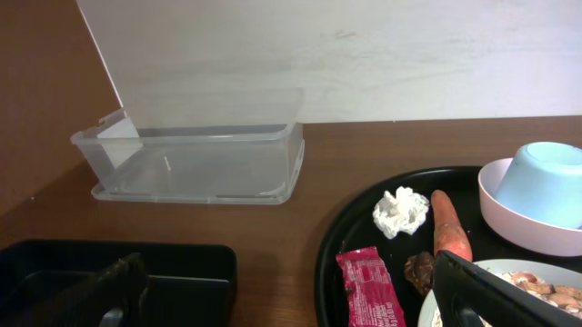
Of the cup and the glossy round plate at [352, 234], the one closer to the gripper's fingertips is the glossy round plate.
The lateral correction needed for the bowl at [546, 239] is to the right.
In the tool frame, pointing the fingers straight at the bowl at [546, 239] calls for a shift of 233mm right and 107mm down.
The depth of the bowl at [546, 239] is 267mm.
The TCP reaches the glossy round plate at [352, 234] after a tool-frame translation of 67mm right, 142mm down and 189mm forward.
